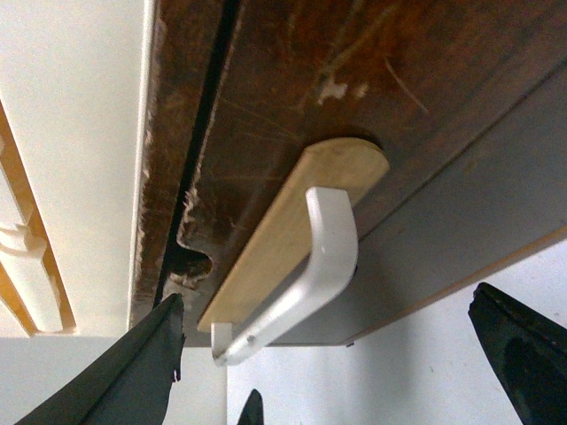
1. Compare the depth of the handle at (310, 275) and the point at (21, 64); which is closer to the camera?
point at (21, 64)
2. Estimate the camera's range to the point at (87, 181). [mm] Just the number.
115
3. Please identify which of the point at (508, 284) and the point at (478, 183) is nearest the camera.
point at (478, 183)
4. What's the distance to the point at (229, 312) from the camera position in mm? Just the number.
222
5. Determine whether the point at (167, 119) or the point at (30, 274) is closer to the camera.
point at (167, 119)
